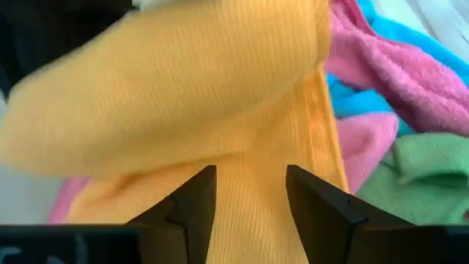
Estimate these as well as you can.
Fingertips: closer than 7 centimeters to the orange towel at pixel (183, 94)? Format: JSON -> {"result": true}
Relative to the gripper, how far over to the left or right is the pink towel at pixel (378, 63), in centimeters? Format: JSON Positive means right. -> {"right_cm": 10.1}
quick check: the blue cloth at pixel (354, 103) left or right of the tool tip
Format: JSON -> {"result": "right"}
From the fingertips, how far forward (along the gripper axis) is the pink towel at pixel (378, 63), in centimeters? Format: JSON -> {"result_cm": 9.2}
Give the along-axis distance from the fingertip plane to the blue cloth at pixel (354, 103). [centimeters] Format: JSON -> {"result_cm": 7.1}
